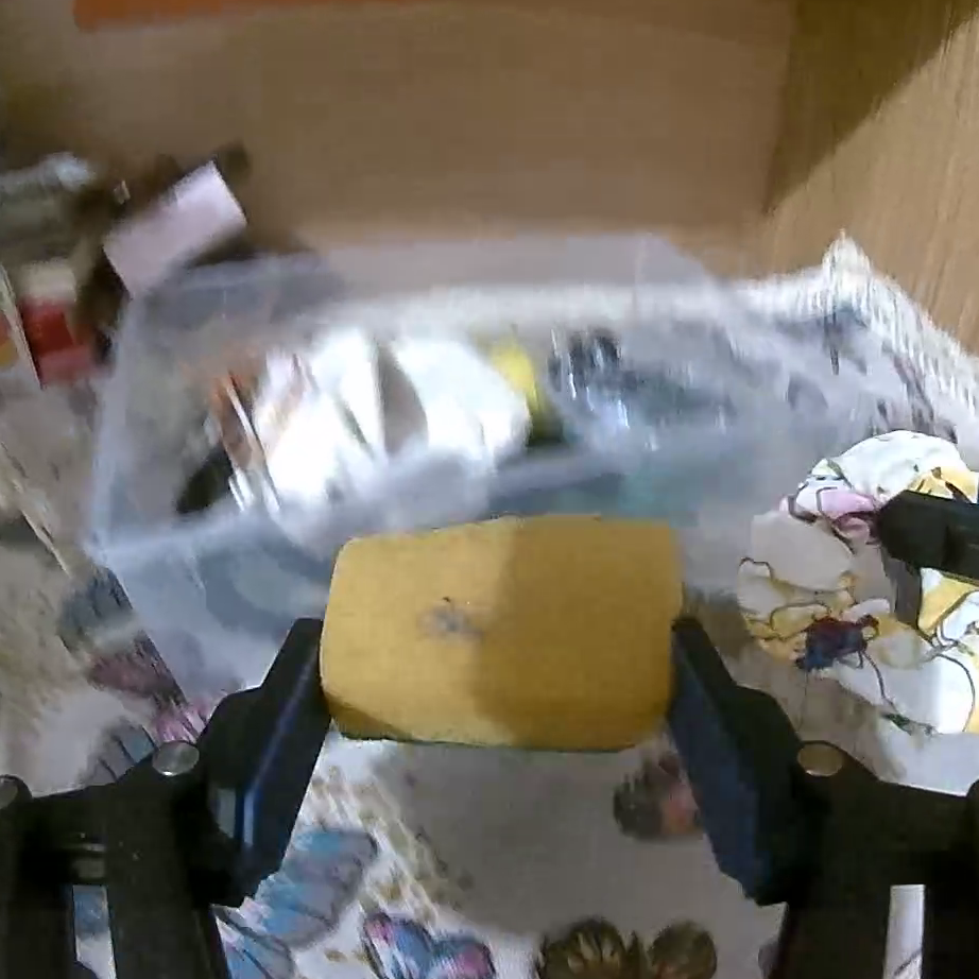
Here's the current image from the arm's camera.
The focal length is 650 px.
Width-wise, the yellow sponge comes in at 0.042 meters.
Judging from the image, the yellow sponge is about 0.061 meters long.
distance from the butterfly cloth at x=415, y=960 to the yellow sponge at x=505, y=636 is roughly 0.097 meters
